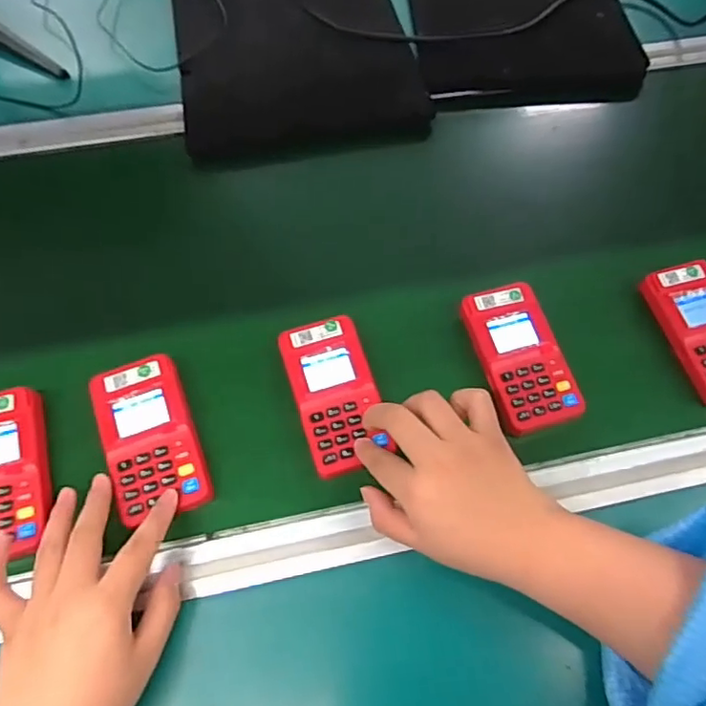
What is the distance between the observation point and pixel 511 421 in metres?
0.435

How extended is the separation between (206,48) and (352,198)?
24.7 cm

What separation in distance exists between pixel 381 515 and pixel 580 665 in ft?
0.514

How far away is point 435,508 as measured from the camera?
35.3cm

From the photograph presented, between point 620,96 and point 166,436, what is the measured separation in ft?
1.884

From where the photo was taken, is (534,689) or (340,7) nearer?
(534,689)

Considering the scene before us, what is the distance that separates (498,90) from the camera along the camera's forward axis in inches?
26.19

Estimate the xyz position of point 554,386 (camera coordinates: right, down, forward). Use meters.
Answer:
(0.159, 0.026, 0.445)

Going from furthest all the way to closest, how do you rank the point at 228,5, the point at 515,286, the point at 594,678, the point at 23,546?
the point at 228,5 > the point at 515,286 > the point at 23,546 > the point at 594,678

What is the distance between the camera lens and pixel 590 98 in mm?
633

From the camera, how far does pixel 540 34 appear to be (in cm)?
64.9

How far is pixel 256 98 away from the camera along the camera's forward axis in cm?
66.9

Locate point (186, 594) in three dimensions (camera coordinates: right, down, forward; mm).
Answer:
(-110, 164, 402)

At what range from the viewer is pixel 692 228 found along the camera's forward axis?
0.591m

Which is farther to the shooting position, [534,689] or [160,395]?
[160,395]

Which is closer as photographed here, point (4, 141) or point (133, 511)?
point (133, 511)

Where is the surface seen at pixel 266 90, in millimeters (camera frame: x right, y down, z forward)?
(-94, -294, 667)

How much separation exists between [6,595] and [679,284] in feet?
1.762

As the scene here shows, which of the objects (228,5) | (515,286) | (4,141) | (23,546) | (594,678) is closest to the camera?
(594,678)

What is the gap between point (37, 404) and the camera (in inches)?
17.93

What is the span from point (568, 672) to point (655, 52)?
0.646m

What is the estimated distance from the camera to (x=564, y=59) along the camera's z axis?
640 millimetres

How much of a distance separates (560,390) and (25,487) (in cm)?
39.5
